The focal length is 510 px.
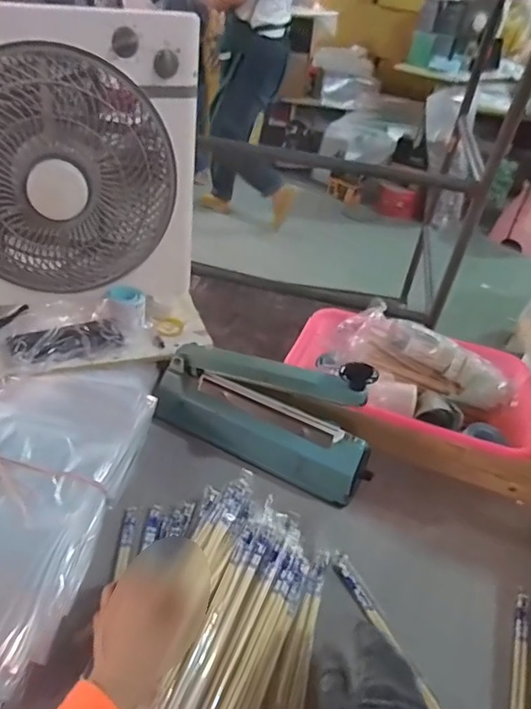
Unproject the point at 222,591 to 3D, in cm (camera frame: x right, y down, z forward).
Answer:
(-4.6, 24.4, 51.5)

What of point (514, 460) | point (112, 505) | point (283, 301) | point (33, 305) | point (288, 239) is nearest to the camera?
point (112, 505)

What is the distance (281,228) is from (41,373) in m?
2.108

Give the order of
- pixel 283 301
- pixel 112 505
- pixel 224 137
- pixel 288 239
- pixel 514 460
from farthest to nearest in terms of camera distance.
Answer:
pixel 288 239 > pixel 224 137 > pixel 283 301 > pixel 514 460 > pixel 112 505

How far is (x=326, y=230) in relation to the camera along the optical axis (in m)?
2.647

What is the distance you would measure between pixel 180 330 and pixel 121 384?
0.143m

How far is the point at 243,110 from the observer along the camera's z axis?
2.284 metres

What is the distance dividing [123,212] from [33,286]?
18.5cm

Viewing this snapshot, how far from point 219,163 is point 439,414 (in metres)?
2.028

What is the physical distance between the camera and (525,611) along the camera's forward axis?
58.8 cm

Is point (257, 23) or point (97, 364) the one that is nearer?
point (97, 364)

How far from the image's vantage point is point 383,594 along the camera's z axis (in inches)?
23.03

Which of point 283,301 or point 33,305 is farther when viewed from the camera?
point 283,301

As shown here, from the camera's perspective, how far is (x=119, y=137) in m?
0.702

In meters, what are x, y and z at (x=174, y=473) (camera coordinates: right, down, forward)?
(-0.124, 0.161, 0.674)

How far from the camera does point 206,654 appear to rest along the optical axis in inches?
18.46

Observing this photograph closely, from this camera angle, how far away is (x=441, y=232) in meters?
1.603

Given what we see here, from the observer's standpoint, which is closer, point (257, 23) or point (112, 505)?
point (112, 505)

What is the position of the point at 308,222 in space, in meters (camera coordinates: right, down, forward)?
(0.203, -0.654, 2.623)

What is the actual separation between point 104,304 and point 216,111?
179.9cm

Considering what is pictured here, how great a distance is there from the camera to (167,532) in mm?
594

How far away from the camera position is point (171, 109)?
27.62 inches

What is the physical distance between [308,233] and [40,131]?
6.800ft
